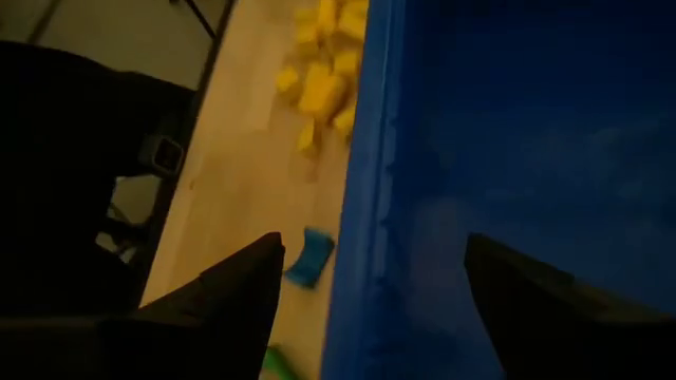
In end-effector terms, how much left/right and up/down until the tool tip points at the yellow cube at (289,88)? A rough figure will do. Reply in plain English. Centering the claw on the yellow cube at (289,88) means moving it 3 inches to the left and 1 inch up.
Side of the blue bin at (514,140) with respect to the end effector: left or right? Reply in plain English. Aligning the TCP with the blue bin at (514,140) requires a shift to the right.
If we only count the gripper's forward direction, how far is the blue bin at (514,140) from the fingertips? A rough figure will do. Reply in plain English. In the gripper's forward direction, the gap from the tips to the blue bin at (514,140) measures 11 inches.
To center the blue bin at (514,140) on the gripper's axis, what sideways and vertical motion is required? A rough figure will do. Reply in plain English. The sideways and vertical offset from the gripper's axis to the blue bin at (514,140) is 7 inches to the right and 1 inch down.
